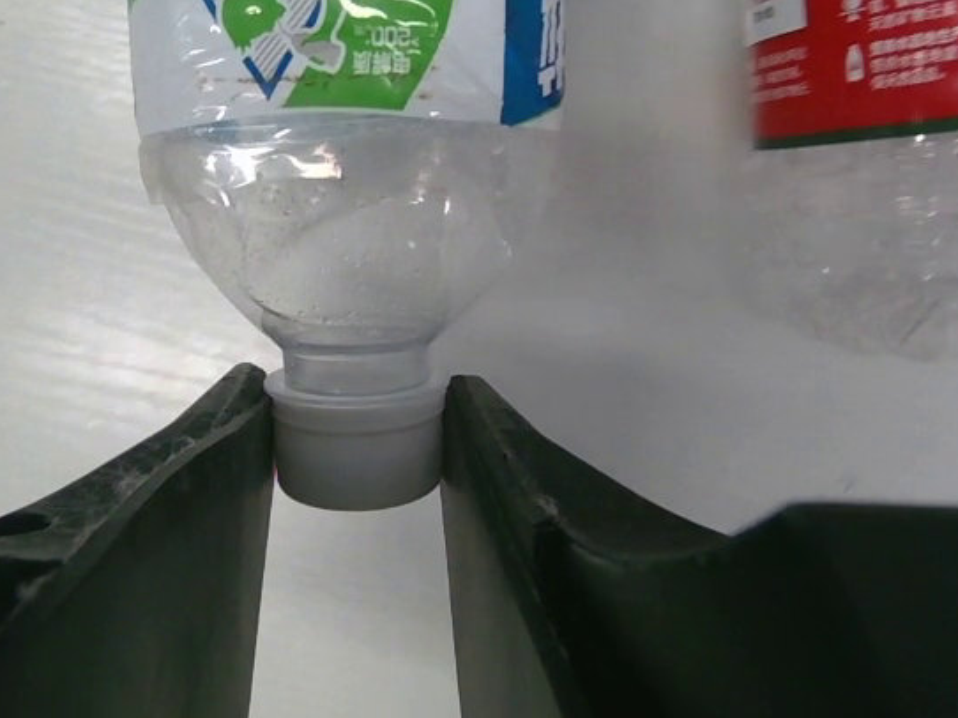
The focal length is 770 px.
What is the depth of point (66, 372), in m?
0.194
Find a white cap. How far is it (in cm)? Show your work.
Position in the image: (357, 444)
Edges: (274, 438), (440, 446)
Apparent size = sqrt((440 - 274)**2 + (446 - 438)**2) = 166 px
Physical size ~ 2.7 cm
Distance = focal length * physical size / apparent size = 770 * 2.7 / 166 = 12.5 cm
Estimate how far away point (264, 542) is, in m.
0.128
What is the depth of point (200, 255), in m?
0.111
